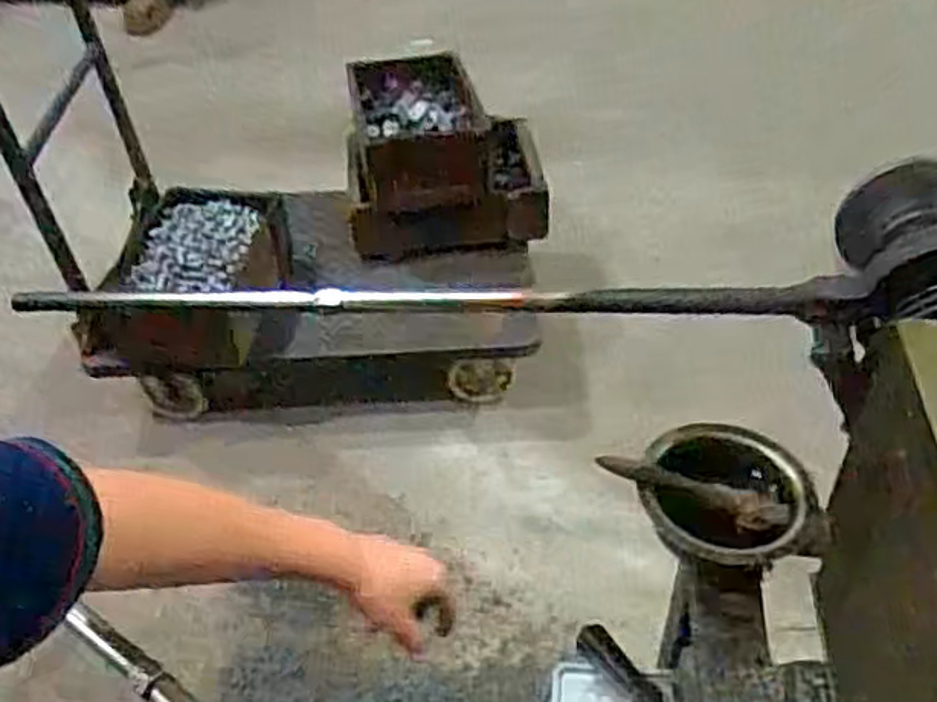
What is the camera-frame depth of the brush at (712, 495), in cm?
71.8
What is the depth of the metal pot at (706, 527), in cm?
71.7
